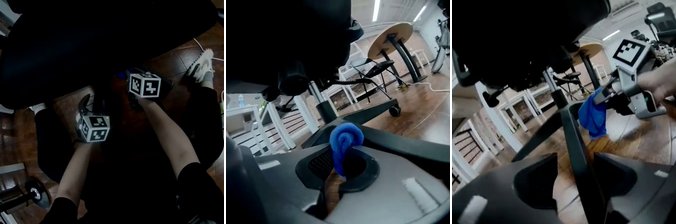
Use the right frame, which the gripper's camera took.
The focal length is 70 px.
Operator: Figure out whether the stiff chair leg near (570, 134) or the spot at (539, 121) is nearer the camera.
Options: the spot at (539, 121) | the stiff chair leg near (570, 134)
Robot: the stiff chair leg near (570, 134)
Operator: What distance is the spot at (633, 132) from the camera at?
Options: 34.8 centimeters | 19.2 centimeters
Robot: 19.2 centimeters
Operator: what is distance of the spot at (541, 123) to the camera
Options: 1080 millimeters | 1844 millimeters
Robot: 1080 millimeters
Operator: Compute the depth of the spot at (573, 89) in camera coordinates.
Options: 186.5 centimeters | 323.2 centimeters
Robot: 323.2 centimeters
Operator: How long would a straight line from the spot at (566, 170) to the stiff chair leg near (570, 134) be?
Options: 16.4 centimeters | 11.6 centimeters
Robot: 16.4 centimeters
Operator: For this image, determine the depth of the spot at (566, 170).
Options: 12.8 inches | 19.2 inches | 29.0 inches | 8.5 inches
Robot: 8.5 inches
